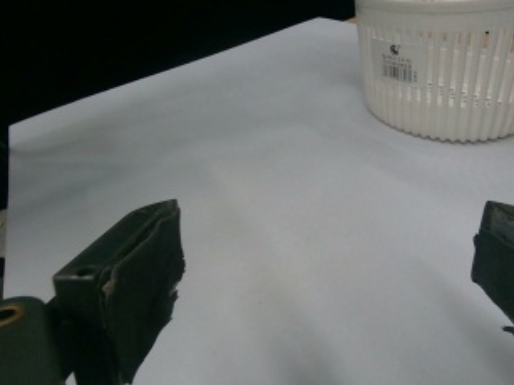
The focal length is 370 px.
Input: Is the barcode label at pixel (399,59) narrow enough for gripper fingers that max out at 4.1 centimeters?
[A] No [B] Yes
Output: [B] Yes
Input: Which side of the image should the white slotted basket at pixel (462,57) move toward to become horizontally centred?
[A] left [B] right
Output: [A] left
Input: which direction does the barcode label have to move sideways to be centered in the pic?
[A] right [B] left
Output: [B] left
